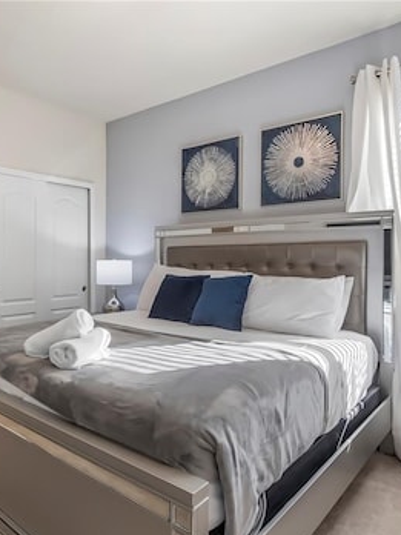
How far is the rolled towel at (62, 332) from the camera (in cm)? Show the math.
Edge pixels: (25, 354), (91, 315)
Physical size ≈ 34.3 cm
Apparent size = √((91 − 25)² + (354 − 315)²) = 77 px
Focal length ≈ 430 px
Distance = focal length × physical size ÷ apparent size = 430 × 34.3 ÷ 77 = 191.5 cm
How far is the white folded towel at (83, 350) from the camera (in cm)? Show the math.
Edge pixels: (50, 362), (111, 338)
Physical size ≈ 26.4 cm
Apparent size = √((111 − 50)² + (362 − 338)²) = 66 px
Distance = focal length × physical size ÷ apparent size = 430 × 26.4 ÷ 66 = 172.0 cm
